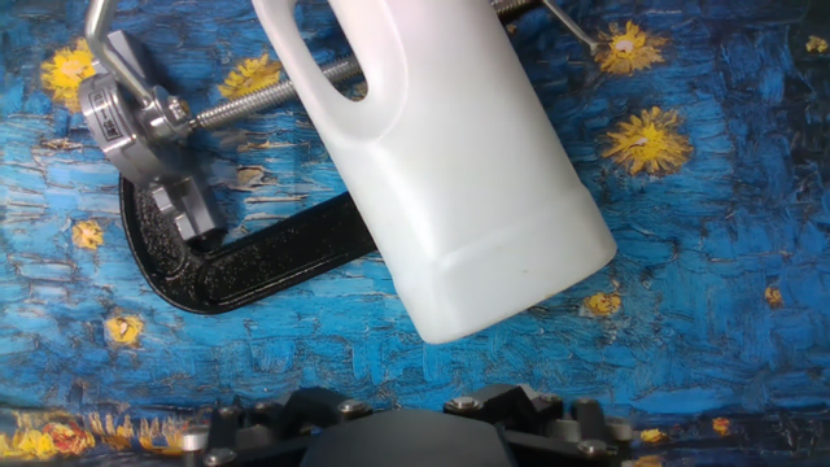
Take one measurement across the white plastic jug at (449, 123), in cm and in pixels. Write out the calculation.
Real span ~ 11.9 cm
Edge pixels: (342, 178), (530, 83)
Apparent span = sqrt((530 - 342)**2 + (178 - 83)**2) = 211 px
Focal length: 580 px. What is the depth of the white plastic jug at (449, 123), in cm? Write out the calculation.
Depth = focal length * real span / apparent span = 580 * 11.9 / 211 = 32.7 cm
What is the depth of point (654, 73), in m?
0.422
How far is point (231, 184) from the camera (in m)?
0.418
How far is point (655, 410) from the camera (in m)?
0.422
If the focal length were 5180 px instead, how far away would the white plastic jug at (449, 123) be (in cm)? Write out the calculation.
Depth = focal length * real span / apparent span = 5180 * 11.9 / 211 = 292.1 cm
